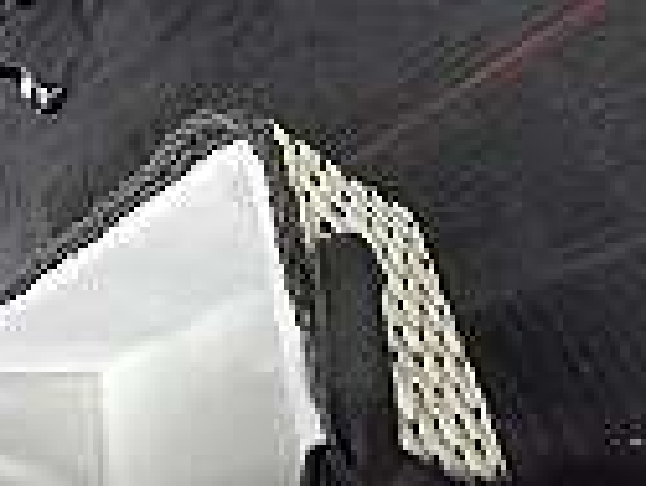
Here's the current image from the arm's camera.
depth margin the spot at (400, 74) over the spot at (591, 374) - 113 mm
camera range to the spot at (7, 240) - 1122 mm
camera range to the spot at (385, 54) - 607 mm
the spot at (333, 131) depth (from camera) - 643 mm
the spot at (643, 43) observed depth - 471 mm
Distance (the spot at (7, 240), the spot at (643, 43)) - 1332 mm
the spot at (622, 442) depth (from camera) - 468 mm
